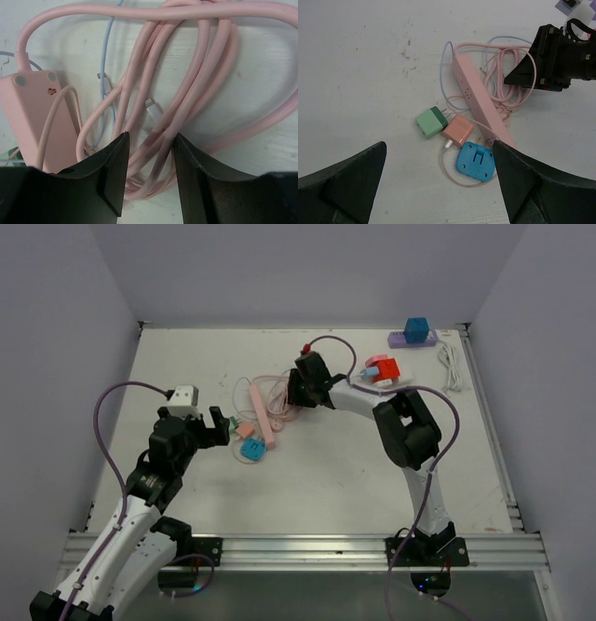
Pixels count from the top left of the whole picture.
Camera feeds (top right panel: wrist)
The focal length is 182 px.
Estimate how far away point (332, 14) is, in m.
0.39
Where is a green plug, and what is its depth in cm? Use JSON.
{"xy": [430, 124], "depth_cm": 30.8}
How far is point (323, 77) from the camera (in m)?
0.33
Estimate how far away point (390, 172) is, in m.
0.29
